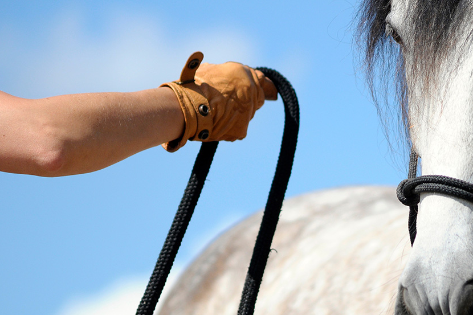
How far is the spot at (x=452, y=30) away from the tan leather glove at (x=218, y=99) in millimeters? Roughly 288 millimeters in a straight line.
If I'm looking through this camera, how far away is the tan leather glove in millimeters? 1129 millimeters.
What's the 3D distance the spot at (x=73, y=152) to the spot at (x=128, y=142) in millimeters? My estimate is 78 millimeters.
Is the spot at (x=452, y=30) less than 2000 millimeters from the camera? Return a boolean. True
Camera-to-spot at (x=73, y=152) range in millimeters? Depth: 961 millimeters.
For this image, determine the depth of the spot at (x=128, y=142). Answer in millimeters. Maybe 1025 millimeters.
